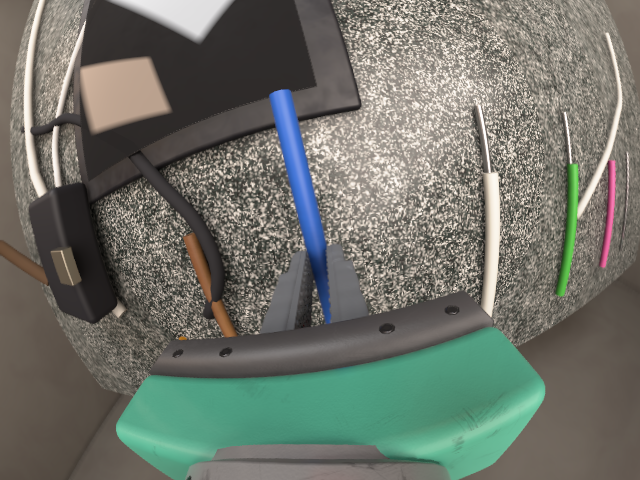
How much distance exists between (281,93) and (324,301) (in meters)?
0.16

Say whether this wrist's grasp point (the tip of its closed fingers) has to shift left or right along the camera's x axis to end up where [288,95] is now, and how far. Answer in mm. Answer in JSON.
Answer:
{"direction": "left", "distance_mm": 22}

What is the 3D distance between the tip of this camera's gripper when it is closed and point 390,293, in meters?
0.17

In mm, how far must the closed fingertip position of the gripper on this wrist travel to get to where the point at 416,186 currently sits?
169

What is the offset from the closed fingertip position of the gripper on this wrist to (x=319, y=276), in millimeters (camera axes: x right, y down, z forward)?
(0, 11, -3)

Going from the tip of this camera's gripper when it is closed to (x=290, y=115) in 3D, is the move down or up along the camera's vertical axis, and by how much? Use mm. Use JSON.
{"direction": "up", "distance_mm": 101}

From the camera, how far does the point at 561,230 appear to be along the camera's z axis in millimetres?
290

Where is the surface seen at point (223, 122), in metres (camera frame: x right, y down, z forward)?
(-0.109, -0.133, 0.238)

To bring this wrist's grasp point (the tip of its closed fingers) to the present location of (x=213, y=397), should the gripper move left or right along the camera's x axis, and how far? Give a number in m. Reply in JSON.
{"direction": "left", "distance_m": 0.027}

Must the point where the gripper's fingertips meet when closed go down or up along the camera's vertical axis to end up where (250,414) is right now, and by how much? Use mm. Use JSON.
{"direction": "down", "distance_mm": 22}

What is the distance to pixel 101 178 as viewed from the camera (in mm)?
250

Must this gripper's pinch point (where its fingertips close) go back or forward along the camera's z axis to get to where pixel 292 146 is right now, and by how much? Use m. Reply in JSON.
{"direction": "back", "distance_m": 0.031}

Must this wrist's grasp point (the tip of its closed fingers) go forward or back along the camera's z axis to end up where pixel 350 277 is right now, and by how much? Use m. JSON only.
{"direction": "back", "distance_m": 0.062}

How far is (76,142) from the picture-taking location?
0.752ft

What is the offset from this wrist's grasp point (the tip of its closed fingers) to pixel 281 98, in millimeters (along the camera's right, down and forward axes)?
(-26, -112, -42)

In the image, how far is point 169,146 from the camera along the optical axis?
0.799 ft

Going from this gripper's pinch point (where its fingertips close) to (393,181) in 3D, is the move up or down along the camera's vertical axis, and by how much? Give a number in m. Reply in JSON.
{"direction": "up", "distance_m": 0.086}

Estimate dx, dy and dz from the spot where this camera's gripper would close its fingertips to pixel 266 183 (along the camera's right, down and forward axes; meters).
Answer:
(-0.062, -0.083, 0.089)
